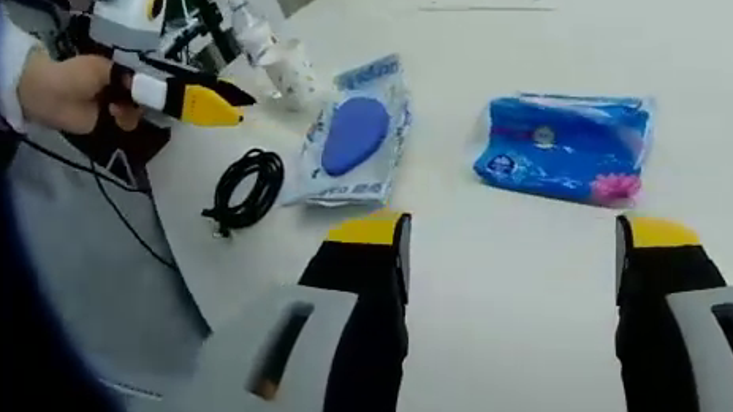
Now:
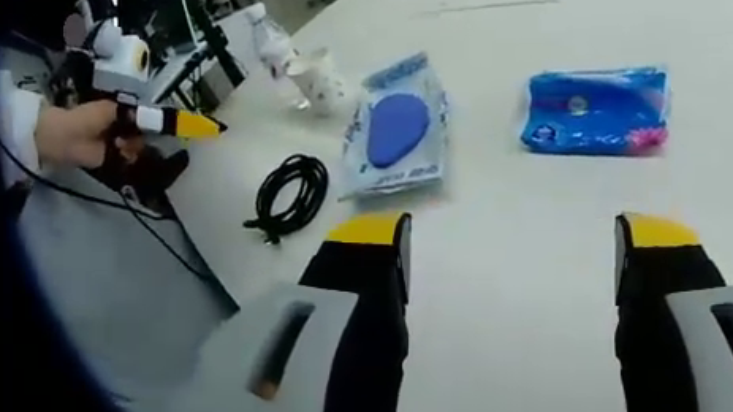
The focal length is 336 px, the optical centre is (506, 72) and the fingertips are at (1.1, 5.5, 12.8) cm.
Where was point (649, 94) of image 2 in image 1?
[627, 134]
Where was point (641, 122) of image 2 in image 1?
[613, 166]
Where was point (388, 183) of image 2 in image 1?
[331, 195]
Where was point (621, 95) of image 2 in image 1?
[594, 132]
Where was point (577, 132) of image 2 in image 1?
[537, 168]
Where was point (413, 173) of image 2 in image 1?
[357, 189]
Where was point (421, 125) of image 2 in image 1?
[378, 136]
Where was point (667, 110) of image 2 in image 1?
[644, 156]
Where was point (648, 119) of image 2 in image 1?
[621, 163]
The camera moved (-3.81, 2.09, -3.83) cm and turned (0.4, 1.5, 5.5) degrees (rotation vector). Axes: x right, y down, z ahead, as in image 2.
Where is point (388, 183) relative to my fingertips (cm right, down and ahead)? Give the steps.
Match in image 1: (331, 195)
Lens distortion: too large to triangulate
Estimated depth ≈ 27.4 cm
Right of the camera ≈ -10.5 cm
Down from the camera ≈ 9.9 cm
From the fingertips = (right, down, depth) - fingertips = (-10.5, 9.9, 27.4) - (1.1, 5.5, 12.8) = (-11.6, 4.4, 14.6) cm
If I closed now, would that point be between the fingertips? no
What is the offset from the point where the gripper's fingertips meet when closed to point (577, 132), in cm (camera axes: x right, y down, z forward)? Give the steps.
Match in image 1: (537, 168)
Lens distortion: small
Without the rotation = (537, 168) rotated by (-0.4, -1.5, -5.5) degrees = (537, 167)
Disparity in x = 537 - 577 = -40 px
Pixels from centre = 537 - 506 = 31 px
Depth = (focal length × move right - pixels from centre × move ahead) / disparity = (336 × (-3.81) - 31 × (-3.83)) / (-40) = (-1280.16 - (-118.73)) / (-40) = -1161.43 / (-40) = 29.0 cm
Right of the camera = (x - centre x) × depth / focal length = (577 - 506) × 29.0 / 336 = 6.1 cm
Down from the camera = (y - centre y) × depth / focal length = (132 - 72) × 29.0 / 336 = 5.2 cm
From the fingertips = (right, down, depth) - fingertips = (6.1, 5.2, 29.0) - (1.1, 5.5, 12.8) = (5.0, -0.3, 16.2) cm
If I closed now, would that point be between the fingertips? no
